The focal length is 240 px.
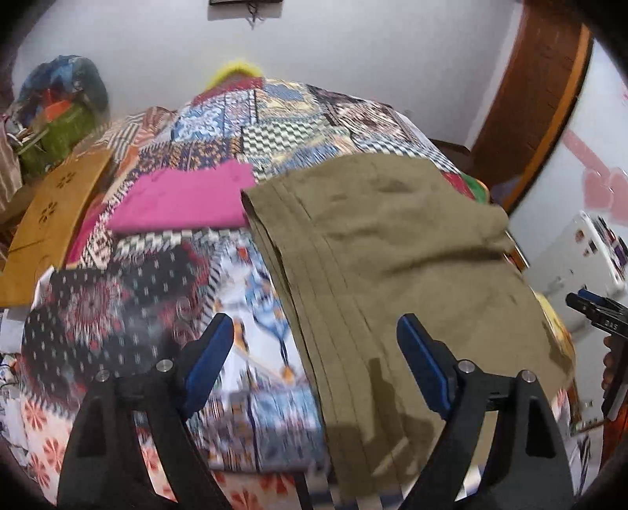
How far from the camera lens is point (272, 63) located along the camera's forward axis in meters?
1.093

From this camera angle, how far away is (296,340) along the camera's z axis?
0.635ft

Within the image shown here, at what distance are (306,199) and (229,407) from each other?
23.4 cm

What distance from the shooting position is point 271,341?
0.656 ft

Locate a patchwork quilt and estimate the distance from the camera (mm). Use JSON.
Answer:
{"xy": [137, 298], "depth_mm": 192}

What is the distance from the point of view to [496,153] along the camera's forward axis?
61.20 inches

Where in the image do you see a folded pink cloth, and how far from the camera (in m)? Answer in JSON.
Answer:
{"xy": [185, 200], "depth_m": 0.325}

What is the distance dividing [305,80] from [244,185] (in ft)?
4.305

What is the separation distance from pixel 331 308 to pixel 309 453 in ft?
0.390

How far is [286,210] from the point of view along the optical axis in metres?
0.270

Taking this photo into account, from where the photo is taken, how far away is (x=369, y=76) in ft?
4.217

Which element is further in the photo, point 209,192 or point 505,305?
point 209,192

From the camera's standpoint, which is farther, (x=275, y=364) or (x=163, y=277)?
(x=163, y=277)

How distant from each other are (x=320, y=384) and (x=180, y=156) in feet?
1.622

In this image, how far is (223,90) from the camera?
549 mm

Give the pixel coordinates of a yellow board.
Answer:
[51, 220]

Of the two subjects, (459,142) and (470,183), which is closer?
(470,183)

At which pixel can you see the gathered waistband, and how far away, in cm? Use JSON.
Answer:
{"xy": [306, 275], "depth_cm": 21.9}

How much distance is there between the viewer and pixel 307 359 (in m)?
0.178

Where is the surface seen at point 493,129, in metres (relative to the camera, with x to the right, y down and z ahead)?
(1.605, -1.109, 1.507)

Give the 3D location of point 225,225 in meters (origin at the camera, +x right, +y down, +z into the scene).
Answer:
(-0.124, -0.038, 0.317)
